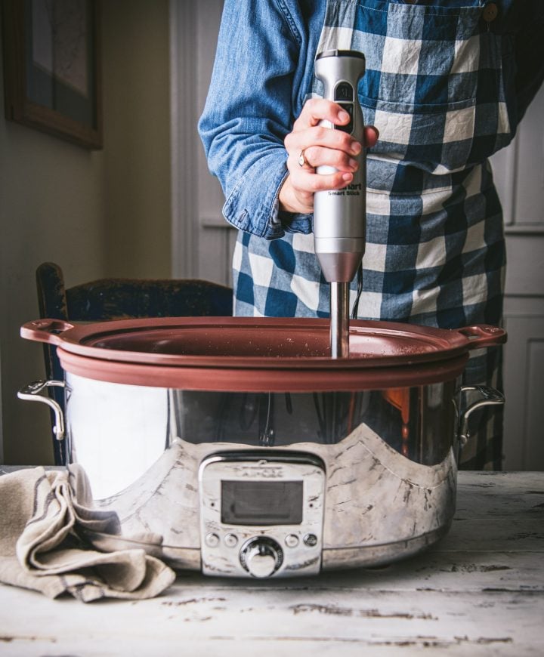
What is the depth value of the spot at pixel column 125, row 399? 927 millimetres.
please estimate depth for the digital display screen 922 millimetres.
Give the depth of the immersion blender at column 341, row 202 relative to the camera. 976 millimetres.
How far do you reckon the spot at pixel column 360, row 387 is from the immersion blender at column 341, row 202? 183 millimetres.
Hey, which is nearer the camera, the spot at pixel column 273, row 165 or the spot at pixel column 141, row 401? The spot at pixel column 141, row 401.
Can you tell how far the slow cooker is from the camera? 908 millimetres.
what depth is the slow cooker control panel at 924 millimetres.
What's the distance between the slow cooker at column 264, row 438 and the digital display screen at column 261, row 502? 60 millimetres.
